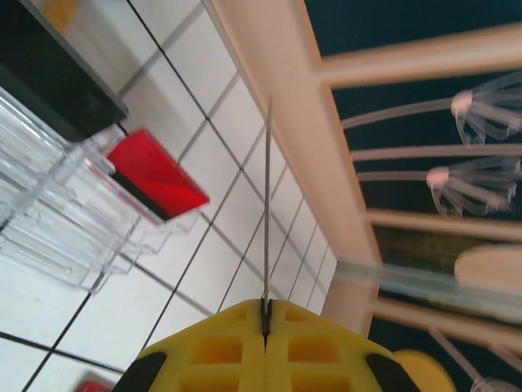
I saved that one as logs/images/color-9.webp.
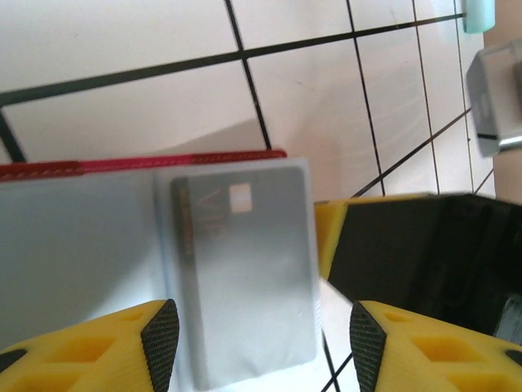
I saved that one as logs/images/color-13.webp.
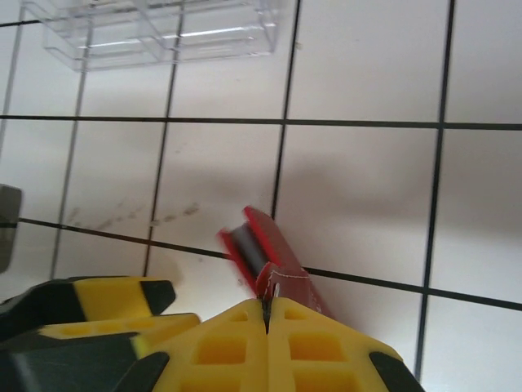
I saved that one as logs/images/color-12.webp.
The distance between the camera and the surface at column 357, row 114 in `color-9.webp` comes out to 48 cm.
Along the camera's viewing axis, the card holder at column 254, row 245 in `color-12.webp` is 17 cm out.
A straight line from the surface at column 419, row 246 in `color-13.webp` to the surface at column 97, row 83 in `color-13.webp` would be 13 cm long.
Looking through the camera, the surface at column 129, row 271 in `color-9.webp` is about 34 cm away.
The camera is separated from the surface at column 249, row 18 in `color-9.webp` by 42 cm.
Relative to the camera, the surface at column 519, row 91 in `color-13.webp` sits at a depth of 11 cm.
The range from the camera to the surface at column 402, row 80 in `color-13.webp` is 26 cm.
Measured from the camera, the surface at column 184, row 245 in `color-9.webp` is 41 cm away.
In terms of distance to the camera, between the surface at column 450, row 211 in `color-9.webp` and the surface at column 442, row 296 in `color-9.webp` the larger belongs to the surface at column 442, row 296 in `color-9.webp`.
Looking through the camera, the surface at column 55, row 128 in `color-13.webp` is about 10 cm away.
